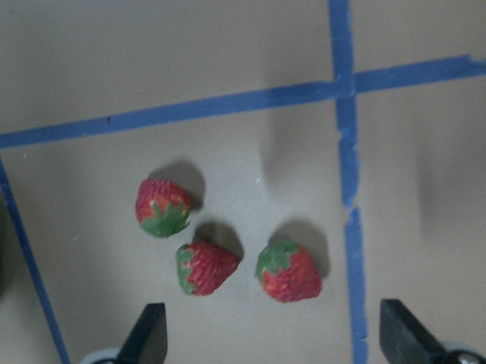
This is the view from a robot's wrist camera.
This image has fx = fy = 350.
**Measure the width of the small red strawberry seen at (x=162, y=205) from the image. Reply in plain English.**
About 3.0cm, judging by the image.

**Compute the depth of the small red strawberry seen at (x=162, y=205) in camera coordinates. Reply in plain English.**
The camera is 19.1cm from the small red strawberry seen at (x=162, y=205).

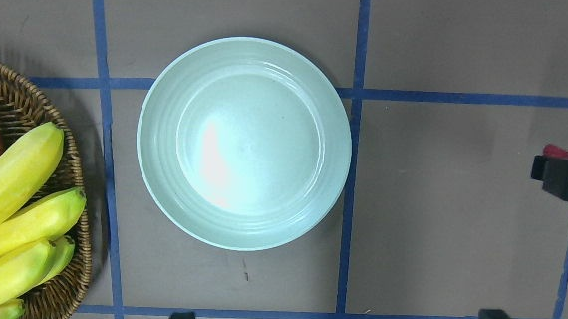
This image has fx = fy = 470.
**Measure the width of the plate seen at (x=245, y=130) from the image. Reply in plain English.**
About 19.5cm, judging by the image.

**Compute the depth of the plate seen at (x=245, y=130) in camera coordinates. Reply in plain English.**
The camera is 44.4cm from the plate seen at (x=245, y=130).

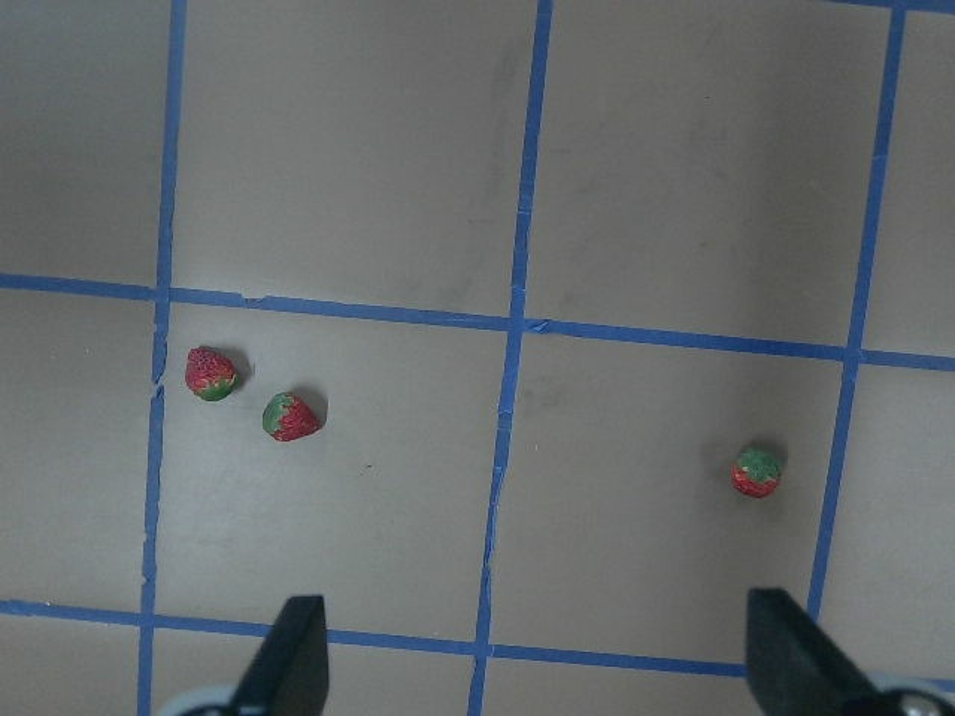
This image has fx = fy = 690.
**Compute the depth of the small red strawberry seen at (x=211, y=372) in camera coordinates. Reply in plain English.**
The camera is 45.9cm from the small red strawberry seen at (x=211, y=372).

